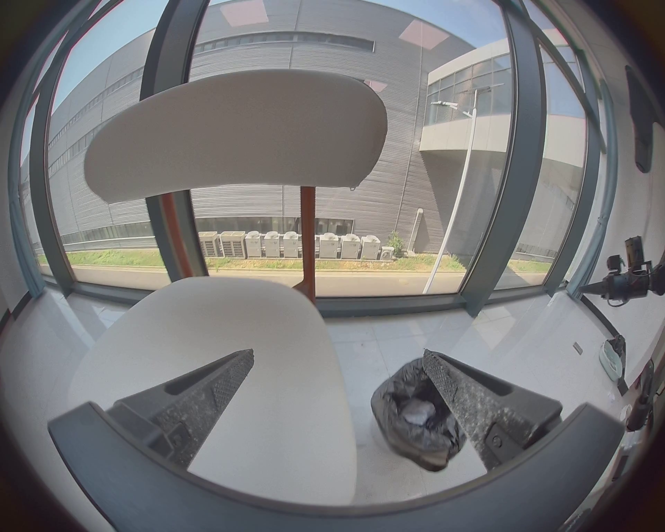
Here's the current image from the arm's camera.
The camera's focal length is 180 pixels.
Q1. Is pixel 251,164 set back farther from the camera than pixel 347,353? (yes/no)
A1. No.

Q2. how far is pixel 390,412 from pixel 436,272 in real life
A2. About 79.1cm.

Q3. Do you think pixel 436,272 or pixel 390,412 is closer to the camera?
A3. Pixel 390,412.

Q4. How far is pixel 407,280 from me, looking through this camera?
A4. About 88.9cm.

